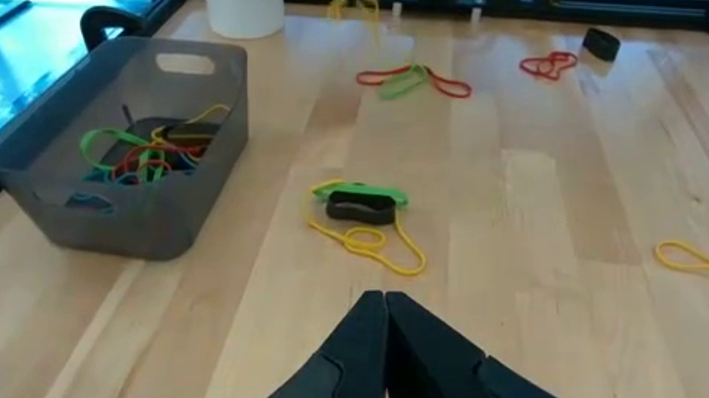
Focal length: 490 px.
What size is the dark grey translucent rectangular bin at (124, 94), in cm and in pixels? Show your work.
Real span ~ 21.6 cm
Edges: (44, 232), (245, 59)
Span in the image = sqrt((245 - 44)**2 + (232 - 59)**2) = 265 px
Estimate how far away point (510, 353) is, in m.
0.31
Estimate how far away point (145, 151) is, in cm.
41.1
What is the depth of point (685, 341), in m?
0.32
